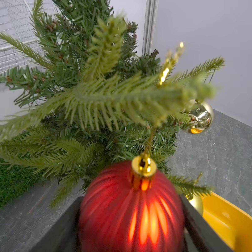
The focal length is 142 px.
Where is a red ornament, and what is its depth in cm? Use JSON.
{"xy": [131, 209], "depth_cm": 6.2}
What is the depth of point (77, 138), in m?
0.20
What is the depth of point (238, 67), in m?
0.54
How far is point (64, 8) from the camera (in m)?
0.13
